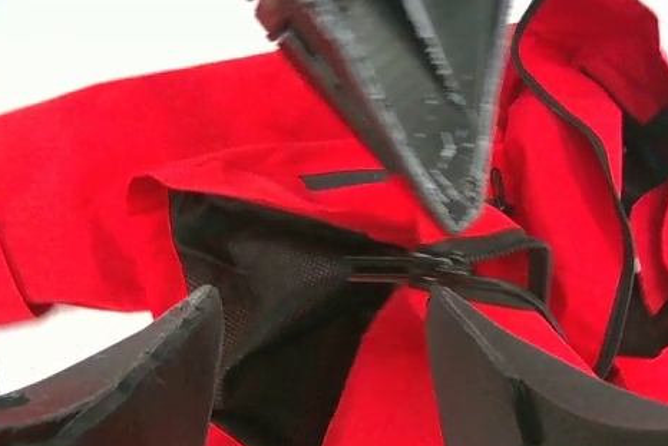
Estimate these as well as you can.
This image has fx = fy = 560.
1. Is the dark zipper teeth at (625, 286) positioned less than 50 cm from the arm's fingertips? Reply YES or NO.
YES
